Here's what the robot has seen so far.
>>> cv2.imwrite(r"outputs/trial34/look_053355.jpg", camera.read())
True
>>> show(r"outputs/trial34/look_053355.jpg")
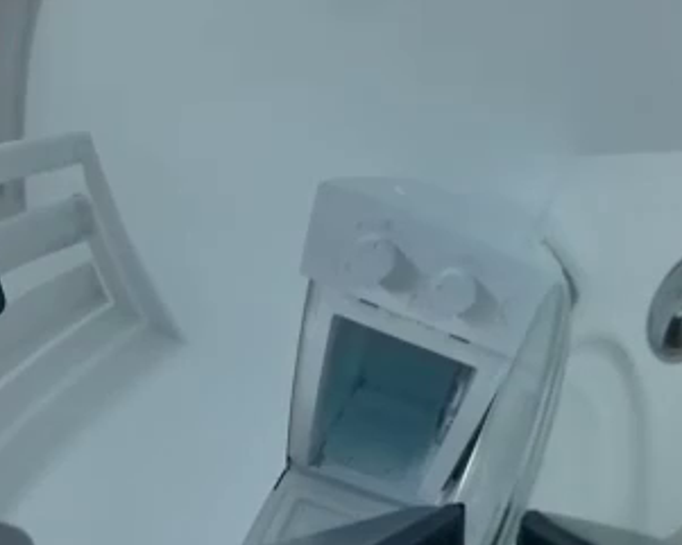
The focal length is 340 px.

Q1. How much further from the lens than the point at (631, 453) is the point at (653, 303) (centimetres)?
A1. Roughly 3.3cm

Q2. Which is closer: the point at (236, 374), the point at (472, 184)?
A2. The point at (472, 184)

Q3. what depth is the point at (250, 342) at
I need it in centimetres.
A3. Roughly 96.9cm

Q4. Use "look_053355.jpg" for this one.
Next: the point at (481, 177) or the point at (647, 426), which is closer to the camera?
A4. The point at (647, 426)

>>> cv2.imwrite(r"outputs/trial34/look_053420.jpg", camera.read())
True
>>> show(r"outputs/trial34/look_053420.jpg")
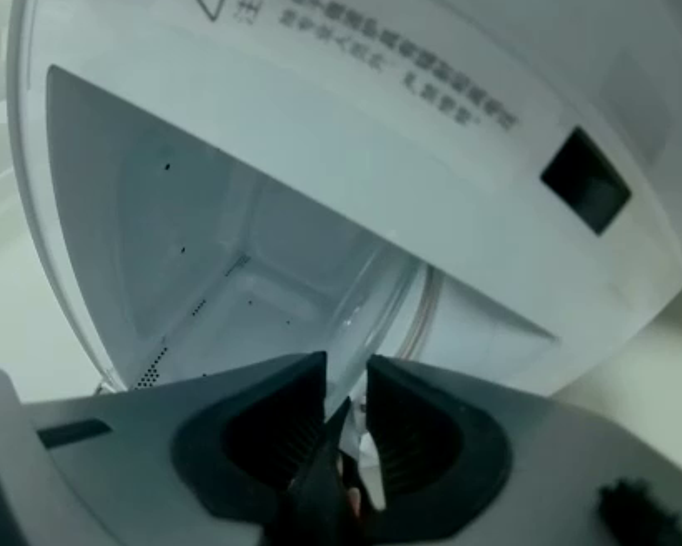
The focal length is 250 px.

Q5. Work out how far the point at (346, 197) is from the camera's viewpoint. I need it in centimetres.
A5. Roughly 5.0cm

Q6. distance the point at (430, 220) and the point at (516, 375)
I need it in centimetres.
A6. Roughly 8.2cm

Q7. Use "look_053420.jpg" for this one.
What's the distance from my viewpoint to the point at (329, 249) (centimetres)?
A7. Roughly 34.4cm

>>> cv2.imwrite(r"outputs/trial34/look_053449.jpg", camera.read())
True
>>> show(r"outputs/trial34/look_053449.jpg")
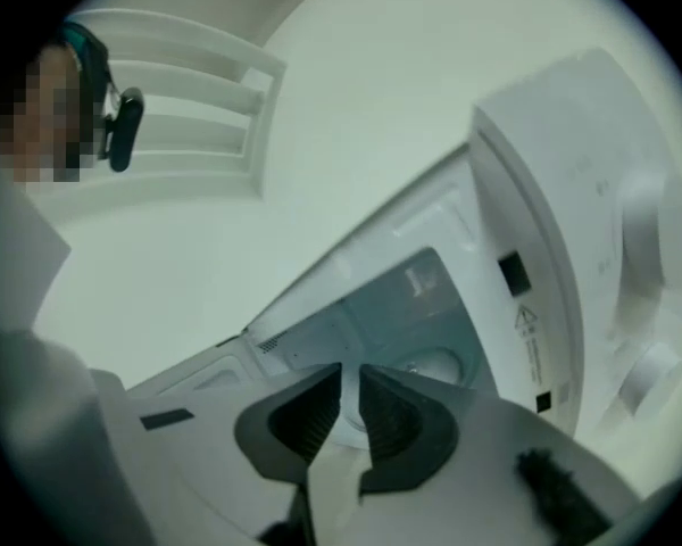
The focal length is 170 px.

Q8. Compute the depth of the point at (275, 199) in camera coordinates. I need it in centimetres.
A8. Roughly 69.3cm

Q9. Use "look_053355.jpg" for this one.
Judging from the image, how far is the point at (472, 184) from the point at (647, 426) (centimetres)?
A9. Roughly 56.2cm

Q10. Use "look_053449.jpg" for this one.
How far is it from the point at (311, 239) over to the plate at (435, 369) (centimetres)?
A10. Roughly 54.0cm

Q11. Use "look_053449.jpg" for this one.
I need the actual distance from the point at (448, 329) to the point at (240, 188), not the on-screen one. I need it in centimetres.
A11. Roughly 95.4cm

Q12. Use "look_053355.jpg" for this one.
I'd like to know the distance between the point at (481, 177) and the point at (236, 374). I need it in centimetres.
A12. Roughly 83.0cm

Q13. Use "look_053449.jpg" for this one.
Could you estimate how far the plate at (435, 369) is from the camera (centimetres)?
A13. Roughly 23.2cm

